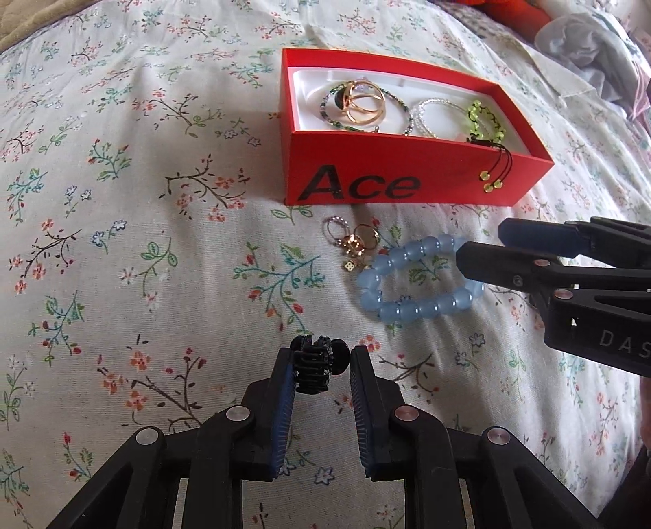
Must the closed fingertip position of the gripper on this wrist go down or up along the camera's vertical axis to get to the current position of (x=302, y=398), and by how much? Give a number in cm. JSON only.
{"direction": "down", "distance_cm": 2.2}

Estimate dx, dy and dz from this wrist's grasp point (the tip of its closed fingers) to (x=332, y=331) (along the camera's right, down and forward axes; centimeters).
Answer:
(0.3, -0.7, 1.6)

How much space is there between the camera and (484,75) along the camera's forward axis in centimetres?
32.8

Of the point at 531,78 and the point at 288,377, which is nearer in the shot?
the point at 288,377

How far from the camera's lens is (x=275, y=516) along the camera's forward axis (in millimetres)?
100

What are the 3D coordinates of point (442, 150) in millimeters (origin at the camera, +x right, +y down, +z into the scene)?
(61, -65, 139)

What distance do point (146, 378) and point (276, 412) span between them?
0.083 meters

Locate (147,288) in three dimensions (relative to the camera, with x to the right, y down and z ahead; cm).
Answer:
(-9.2, 0.7, 13.5)

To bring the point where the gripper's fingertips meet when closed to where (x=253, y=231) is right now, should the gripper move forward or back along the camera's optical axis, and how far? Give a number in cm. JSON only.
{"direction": "forward", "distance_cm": 2.7}

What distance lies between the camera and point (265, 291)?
0.148 m

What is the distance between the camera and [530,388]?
0.141 m

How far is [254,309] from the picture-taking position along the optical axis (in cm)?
14.3

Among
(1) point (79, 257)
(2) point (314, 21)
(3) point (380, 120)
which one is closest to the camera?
(1) point (79, 257)

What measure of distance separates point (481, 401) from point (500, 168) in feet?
0.436

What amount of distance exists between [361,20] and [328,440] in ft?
1.525

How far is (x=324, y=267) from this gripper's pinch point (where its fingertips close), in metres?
0.048

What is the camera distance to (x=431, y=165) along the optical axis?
0.150 metres

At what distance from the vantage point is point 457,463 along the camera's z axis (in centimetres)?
6.1

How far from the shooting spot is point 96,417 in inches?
3.98

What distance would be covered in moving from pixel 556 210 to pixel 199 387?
322 mm

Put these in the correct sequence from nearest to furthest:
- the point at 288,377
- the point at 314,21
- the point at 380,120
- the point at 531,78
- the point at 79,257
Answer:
the point at 288,377 → the point at 79,257 → the point at 380,120 → the point at 314,21 → the point at 531,78

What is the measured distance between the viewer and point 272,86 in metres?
0.210

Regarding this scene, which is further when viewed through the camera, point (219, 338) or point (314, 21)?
point (314, 21)

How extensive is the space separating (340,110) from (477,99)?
0.401 ft

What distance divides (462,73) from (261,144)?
0.162 m

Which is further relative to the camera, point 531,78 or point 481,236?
point 531,78

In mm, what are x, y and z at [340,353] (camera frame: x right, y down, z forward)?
(6, 32, 120)
